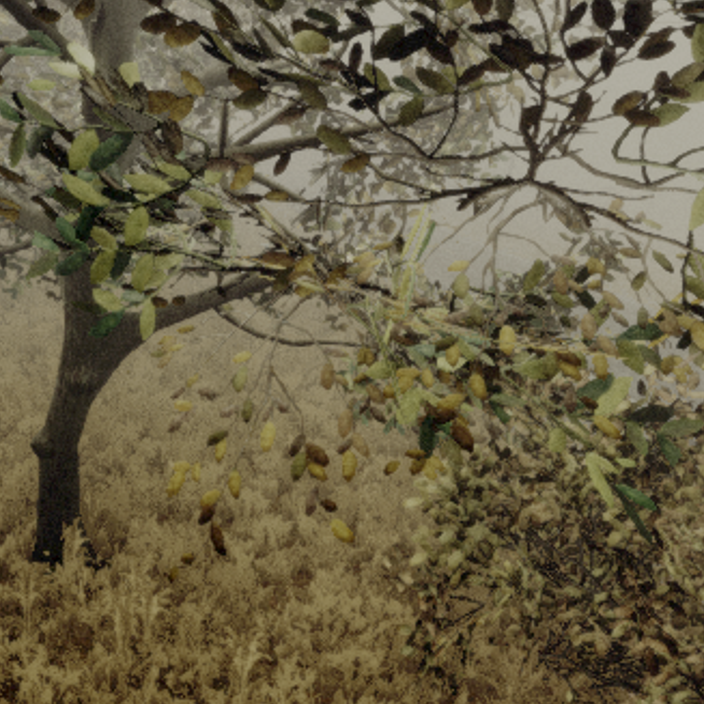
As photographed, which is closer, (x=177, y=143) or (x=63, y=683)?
(x=177, y=143)

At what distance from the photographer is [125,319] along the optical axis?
258 inches

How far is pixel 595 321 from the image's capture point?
110 inches

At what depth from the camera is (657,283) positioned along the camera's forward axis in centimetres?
2802

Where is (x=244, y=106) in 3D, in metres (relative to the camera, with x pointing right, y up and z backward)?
(-0.43, 0.97, -2.64)

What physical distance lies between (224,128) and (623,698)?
18.6 feet

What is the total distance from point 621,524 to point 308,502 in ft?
10.6

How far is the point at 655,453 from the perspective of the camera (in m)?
5.75

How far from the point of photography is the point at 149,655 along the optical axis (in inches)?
245

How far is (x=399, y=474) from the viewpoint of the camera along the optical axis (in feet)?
31.2

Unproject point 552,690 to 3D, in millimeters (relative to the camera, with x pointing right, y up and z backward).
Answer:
(1692, -2919, -6320)

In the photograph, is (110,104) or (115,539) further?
(115,539)

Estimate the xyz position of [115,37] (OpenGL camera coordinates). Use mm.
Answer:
(-2094, 2762, -5752)

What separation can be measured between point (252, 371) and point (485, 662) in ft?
23.4

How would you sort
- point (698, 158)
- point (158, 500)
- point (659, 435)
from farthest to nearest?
point (698, 158), point (158, 500), point (659, 435)

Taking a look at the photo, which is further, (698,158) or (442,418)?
(698,158)

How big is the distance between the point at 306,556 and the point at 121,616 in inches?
108

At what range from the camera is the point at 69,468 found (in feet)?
21.9

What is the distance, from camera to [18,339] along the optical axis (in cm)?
1226

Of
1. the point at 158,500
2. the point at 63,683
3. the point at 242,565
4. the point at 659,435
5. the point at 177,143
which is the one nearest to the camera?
the point at 177,143

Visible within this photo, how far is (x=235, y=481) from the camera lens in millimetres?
3034
